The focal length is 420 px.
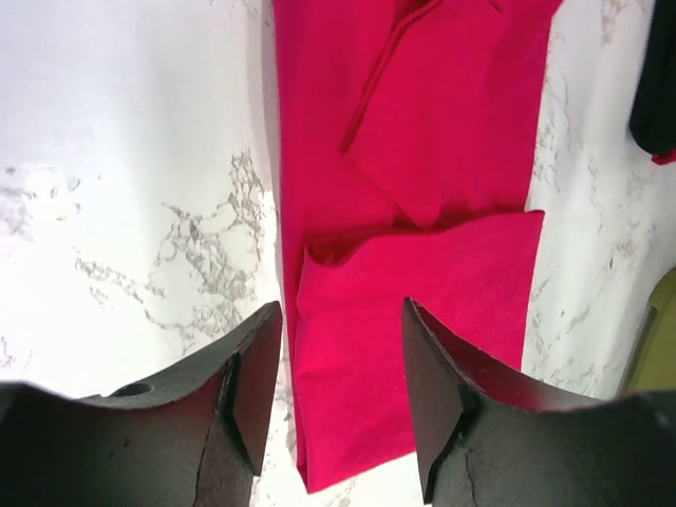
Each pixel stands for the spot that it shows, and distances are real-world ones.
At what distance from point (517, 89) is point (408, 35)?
10.7cm

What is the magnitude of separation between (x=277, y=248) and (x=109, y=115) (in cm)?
11.7

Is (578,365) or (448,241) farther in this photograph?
(578,365)

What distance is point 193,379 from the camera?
77mm

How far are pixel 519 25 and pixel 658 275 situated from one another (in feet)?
1.262

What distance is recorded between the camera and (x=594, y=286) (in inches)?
17.40

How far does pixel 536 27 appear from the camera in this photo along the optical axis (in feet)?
0.955

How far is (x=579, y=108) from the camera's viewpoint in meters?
0.345

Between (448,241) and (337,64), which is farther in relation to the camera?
(448,241)

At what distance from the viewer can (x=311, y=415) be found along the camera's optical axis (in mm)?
310

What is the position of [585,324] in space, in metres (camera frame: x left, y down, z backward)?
(-0.271, 0.078, -0.459)

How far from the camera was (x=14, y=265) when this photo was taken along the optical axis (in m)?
0.206

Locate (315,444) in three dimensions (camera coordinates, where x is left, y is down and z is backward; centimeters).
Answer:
(2.2, 14.3, -31.2)

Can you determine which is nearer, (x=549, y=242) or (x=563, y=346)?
(x=549, y=242)

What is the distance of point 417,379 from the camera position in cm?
11.3

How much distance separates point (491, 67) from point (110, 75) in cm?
23.7

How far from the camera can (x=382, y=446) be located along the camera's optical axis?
1.140 ft

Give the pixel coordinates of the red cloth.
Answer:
(421, 191)
